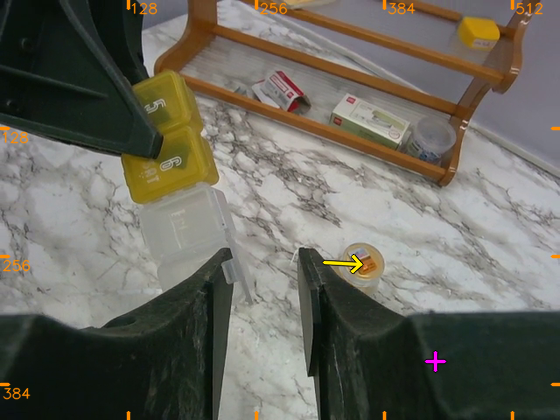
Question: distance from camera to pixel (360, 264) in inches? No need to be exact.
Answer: 12 inches

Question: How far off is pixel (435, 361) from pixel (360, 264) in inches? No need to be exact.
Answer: 11 inches

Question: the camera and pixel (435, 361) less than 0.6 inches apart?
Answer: No

